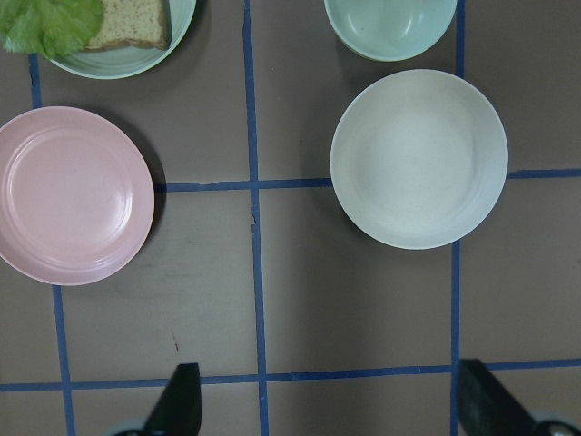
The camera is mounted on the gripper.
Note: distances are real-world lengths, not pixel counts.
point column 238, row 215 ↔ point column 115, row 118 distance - 17.9 centimetres
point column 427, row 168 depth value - 49.0 centimetres
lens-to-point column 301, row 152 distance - 49.2 centimetres
